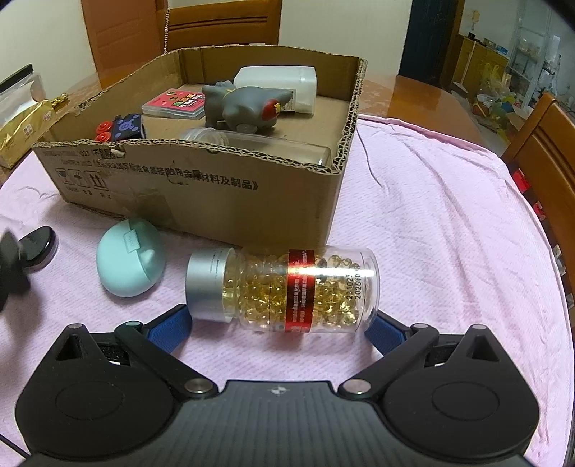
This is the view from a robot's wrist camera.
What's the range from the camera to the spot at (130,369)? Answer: Roughly 57 millimetres
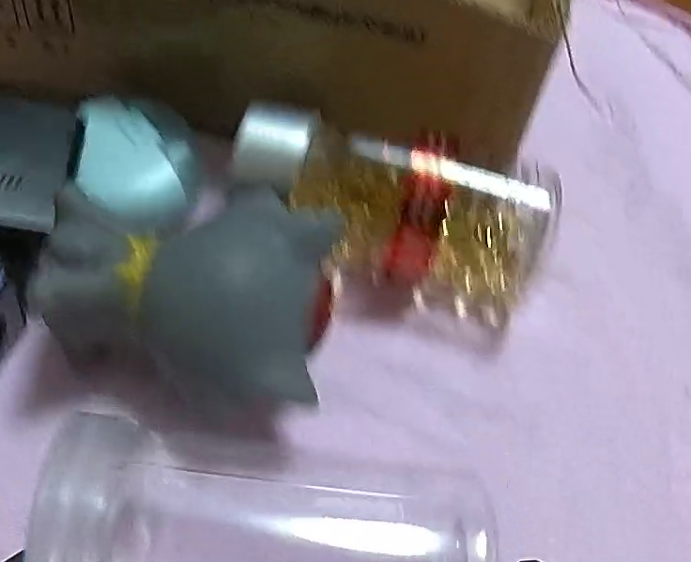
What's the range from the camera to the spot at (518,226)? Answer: Roughly 192 millimetres
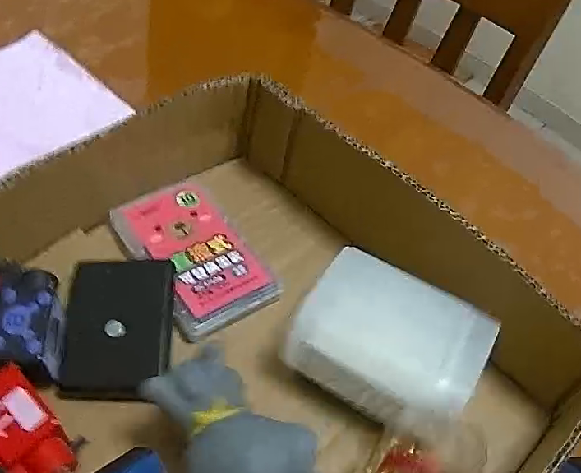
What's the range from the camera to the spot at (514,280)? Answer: Roughly 274 millimetres
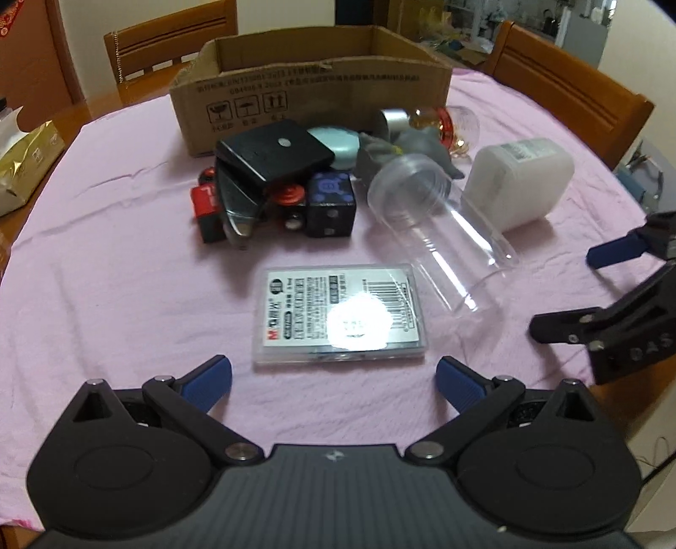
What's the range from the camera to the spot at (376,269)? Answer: Roughly 176 millimetres
